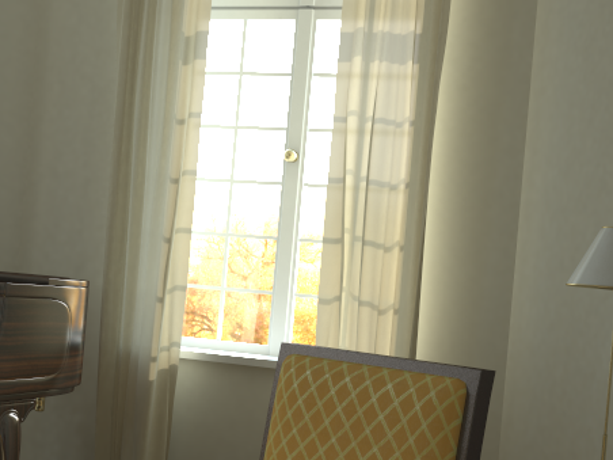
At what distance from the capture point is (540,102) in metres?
5.59

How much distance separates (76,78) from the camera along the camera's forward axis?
6481 millimetres

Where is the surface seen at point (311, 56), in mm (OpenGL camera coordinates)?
(24, 909, -6369)

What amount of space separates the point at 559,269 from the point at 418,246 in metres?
0.69

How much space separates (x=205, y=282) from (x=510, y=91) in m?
1.94

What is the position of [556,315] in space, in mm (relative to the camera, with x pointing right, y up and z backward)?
(1102, -378, -5315)

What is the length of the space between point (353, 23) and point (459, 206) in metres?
1.01

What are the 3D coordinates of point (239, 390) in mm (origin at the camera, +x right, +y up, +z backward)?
(-339, -809, -6042)

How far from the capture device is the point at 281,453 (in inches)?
113

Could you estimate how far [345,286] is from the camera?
19.1 feet

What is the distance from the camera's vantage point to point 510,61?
5715 millimetres

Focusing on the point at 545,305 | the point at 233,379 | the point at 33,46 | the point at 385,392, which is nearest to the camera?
the point at 385,392

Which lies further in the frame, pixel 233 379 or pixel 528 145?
pixel 233 379

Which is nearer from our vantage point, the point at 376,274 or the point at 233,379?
the point at 376,274

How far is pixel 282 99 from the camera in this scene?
21.1 ft

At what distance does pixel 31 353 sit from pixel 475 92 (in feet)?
8.22

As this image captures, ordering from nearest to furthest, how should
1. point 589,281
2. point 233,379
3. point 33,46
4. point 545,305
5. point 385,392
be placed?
1. point 385,392
2. point 589,281
3. point 545,305
4. point 233,379
5. point 33,46

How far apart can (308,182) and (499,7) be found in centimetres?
134

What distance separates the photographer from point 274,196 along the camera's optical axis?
252 inches

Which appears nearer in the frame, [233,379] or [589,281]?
[589,281]

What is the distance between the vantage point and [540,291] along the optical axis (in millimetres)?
5439

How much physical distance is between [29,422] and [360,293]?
204 centimetres

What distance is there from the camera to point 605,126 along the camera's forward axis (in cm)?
516
